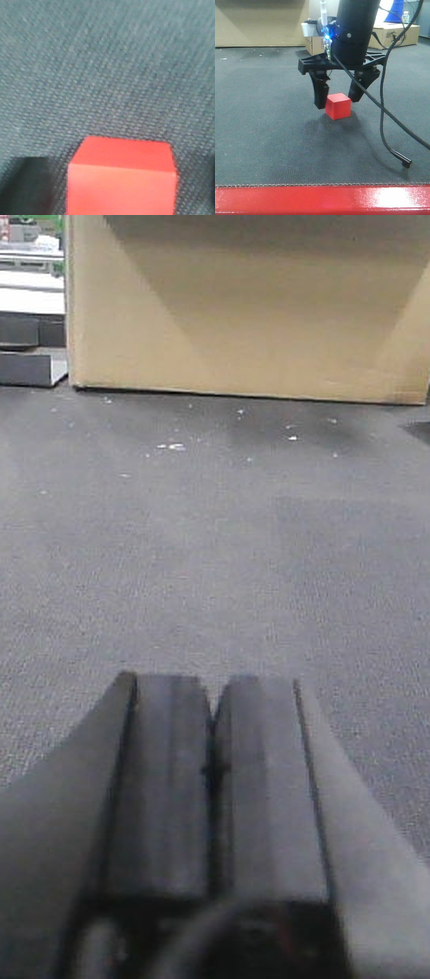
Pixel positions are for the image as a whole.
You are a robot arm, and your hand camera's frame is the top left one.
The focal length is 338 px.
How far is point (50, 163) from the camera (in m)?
0.128
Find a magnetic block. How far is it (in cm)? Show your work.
Position in the image: (120, 200)
Edges: (66, 198), (174, 203)
Apparent size = sqrt((174 - 66)^2 + (203 - 198)^2) = 108 px
Actual size ≈ 3.4 cm
Depth = focal length * actual size / apparent size = 338 * 3.4 / 108 = 10.6 cm
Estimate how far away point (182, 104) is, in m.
0.135
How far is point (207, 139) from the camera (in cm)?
13.6
